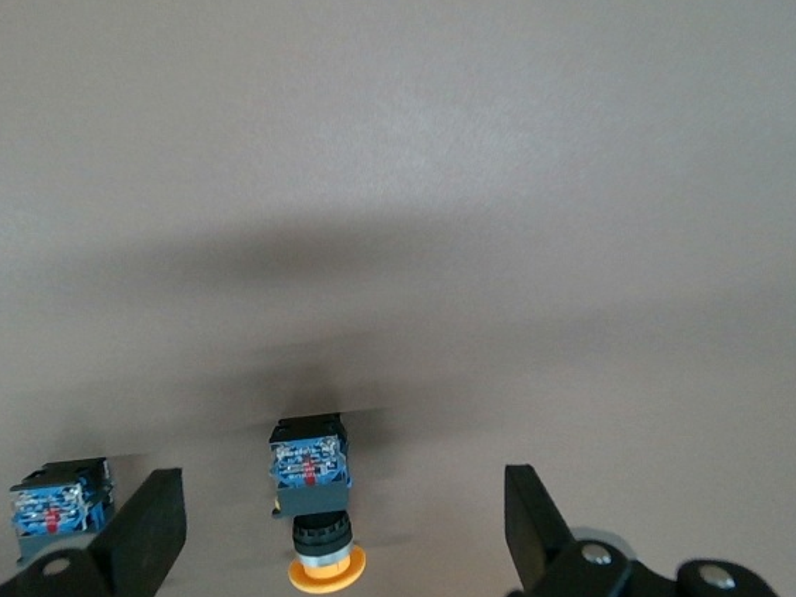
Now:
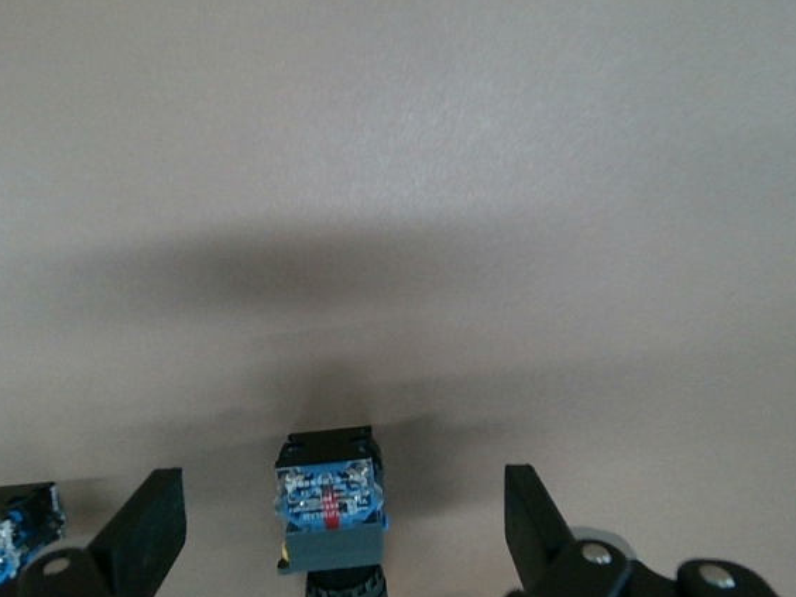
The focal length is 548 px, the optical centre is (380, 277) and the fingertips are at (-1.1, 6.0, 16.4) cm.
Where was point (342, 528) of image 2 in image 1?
[317, 484]
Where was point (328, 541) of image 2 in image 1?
[308, 494]
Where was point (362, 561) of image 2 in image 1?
[332, 507]
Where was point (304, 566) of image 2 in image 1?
[291, 512]
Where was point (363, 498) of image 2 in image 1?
[332, 463]
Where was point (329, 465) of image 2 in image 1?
[307, 440]
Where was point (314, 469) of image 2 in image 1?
[296, 443]
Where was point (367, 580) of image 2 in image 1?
[336, 522]
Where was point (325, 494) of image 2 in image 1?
[304, 461]
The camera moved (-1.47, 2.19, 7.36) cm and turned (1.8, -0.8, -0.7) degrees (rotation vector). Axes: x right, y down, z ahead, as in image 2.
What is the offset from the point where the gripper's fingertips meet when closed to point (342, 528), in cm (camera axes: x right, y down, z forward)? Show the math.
Match in image 1: (317, 484)
Lens distortion: small
Corrected for the turn = (317, 484) rotated by (-1.8, 0.8, 0.7) degrees = (321, 503)
Parallax in y = 503 - 528 = -25 px
Pixels from centre = 503 - 277 = 226 px
Depth = (focal length * move down - pixels from centre * move ahead) / parallax = (548 * 2.19 - 226 * 7.36) / (-25) = (1200.12 - 1663.36) / (-25) = -463.24 / (-25) = 18.5 cm
Right of the camera = (x - centre x) * depth / focal length = (342 - 380) * 18.5 / 548 = -1.3 cm
Down from the camera = (y - centre y) * depth / focal length = (528 - 277) * 18.5 / 548 = 8.5 cm
From the fingertips = (right, down, depth) - fingertips = (-1.3, 8.5, 18.5) - (-1.1, 6.0, 16.4) = (-0.2, 2.5, 2.1) cm
Is that point where the fingertips would close? no
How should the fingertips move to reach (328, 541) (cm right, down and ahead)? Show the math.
Match in image 1: (308, 494)
Lens distortion: small
Corrected for the turn = (308, 494) rotated by (-1.8, 0.8, 0.7) degrees = (312, 513)
Parallax in y = 513 - 541 = -28 px
Pixels from centre = 513 - 277 = 236 px
Depth = (focal length * move down - pixels from centre * move ahead) / parallax = (548 * 2.19 - 236 * 7.36) / (-28) = (1200.12 - 1736.96) / (-28) = -536.84 / (-28) = 19.2 cm
Right of the camera = (x - centre x) * depth / focal length = (328 - 380) * 19.2 / 548 = -1.8 cm
Down from the camera = (y - centre y) * depth / focal length = (541 - 277) * 19.2 / 548 = 9.2 cm
From the fingertips = (right, down, depth) - fingertips = (-1.8, 9.2, 19.2) - (-1.1, 6.0, 16.4) = (-0.7, 3.2, 2.8) cm
Is that point where the fingertips would close? no
